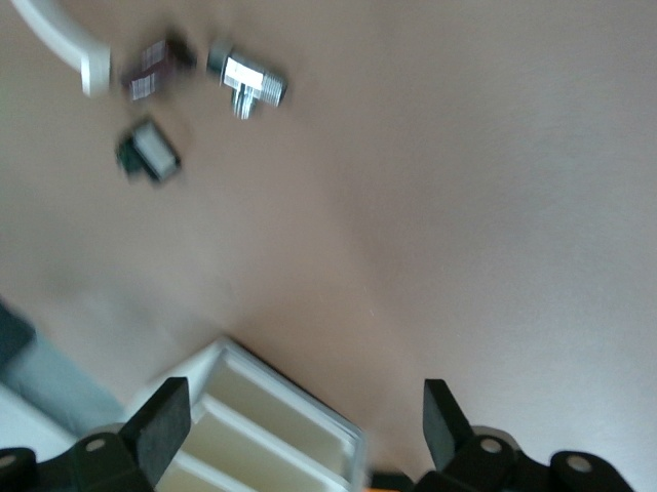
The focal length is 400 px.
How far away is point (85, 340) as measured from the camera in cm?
70.7

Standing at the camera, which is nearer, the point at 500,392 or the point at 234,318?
the point at 500,392

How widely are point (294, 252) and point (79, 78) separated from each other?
251 mm

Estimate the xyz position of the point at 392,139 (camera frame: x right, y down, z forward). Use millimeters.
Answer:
(47, -86, 307)

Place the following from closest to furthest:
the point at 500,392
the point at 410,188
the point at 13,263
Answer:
the point at 410,188 → the point at 500,392 → the point at 13,263

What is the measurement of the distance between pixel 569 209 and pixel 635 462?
1.289ft

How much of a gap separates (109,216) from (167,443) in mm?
407

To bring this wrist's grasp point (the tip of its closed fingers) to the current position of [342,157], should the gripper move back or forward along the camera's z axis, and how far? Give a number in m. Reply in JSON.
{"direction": "forward", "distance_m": 0.165}

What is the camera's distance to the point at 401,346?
1.537 ft

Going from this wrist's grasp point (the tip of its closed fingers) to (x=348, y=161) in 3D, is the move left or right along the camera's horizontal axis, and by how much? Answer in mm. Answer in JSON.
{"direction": "right", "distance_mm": 24}

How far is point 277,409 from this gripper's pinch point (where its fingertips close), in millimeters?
454

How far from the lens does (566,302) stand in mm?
360

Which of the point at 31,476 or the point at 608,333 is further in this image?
the point at 608,333

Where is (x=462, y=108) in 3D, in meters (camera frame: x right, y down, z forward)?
(0.092, -0.100, 0.278)

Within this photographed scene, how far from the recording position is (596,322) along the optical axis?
364 millimetres

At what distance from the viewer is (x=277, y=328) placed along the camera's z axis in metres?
0.52

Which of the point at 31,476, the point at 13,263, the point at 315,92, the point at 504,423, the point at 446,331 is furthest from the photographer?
the point at 13,263

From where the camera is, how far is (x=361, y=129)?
1.013 feet

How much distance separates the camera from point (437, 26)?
250mm

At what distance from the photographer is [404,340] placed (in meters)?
0.46

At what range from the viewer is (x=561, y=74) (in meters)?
0.25

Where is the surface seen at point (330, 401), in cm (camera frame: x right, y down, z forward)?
(-0.3, 22.8, 59.9)

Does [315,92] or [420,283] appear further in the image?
[420,283]

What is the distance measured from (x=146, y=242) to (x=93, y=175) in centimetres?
9.4

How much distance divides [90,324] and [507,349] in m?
0.64

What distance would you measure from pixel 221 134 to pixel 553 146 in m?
0.26

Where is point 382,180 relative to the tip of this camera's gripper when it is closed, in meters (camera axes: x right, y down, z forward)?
(0.053, -0.120, 0.169)
